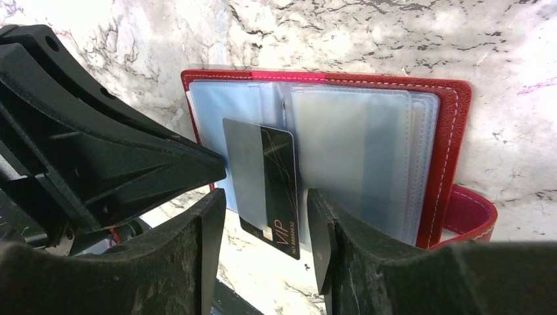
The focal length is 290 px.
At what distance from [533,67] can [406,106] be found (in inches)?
1.50

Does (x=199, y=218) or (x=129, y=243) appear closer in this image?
(x=129, y=243)

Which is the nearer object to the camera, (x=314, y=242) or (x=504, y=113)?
(x=504, y=113)

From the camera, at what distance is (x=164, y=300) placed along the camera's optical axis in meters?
0.069

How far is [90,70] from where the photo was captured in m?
0.281

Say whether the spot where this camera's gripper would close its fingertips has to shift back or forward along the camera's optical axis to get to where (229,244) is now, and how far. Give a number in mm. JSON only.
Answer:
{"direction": "forward", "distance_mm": 97}

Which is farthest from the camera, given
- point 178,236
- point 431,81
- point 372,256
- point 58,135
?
point 58,135

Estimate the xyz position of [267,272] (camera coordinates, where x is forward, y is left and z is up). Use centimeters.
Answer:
(22.7, 1.0, -9.0)

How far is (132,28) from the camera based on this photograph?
0.691 ft

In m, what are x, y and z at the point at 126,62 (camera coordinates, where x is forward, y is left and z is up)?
(0.234, 0.128, 0.080)

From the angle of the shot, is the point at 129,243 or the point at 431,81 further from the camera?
the point at 431,81

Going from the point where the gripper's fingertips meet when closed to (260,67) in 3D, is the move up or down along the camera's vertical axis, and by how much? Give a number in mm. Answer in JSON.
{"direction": "up", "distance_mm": 68}

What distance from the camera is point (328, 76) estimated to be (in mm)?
130

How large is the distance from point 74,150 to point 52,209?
0.033 meters

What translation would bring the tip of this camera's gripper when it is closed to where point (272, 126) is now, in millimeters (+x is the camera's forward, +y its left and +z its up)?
(2, -2, 36)

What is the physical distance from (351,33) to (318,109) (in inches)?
1.33

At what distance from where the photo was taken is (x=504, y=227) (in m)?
0.111

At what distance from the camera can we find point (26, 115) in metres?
0.120

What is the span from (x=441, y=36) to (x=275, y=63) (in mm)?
76

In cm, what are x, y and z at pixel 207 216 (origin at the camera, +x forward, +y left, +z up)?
(10.9, 2.8, -2.2)

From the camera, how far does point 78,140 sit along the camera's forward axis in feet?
0.462

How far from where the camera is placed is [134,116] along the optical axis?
0.532 feet

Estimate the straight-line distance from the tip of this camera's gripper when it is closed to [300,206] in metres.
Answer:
0.021

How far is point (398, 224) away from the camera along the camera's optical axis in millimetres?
126

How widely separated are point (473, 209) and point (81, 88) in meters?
0.187

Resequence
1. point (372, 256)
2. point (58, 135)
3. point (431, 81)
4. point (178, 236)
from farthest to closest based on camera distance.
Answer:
point (58, 135) → point (431, 81) → point (178, 236) → point (372, 256)

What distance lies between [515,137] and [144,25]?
0.223 metres
